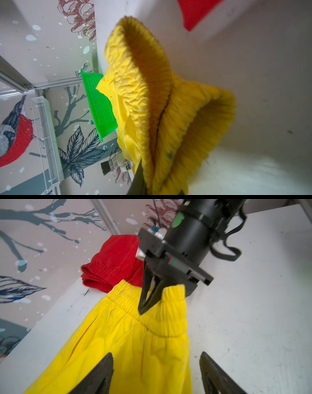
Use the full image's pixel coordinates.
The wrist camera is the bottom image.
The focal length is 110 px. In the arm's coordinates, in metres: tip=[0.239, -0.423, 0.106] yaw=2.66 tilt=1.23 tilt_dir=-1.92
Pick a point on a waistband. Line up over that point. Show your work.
Waistband: pixel (127, 300)
Going straight down, the gripper lands at: (177, 375)
Gap right in the image ≈ -0.081 m
Gap up in the image ≈ 0.125 m
Image right, in the arm's axes = (cos(yaw), sin(yaw)) = (cos(2.66), sin(2.66)) = (-0.886, 0.463)
Image up, in the arm's axes = (-sin(yaw), cos(yaw)) = (-0.463, -0.886)
Move = gap right * image right + gap up * image up = -0.081 * (-0.886, 0.463) + 0.125 * (-0.463, -0.886) = (0.014, -0.148) m
Goal = tip + move = (0.239, -0.423) + (0.014, -0.148) = (0.253, -0.571) m
Distance to move = sqrt(0.014^2 + (-0.148)^2) = 0.149 m
Already lined up (within 0.02 m)? 0.149 >= 0.02, so no
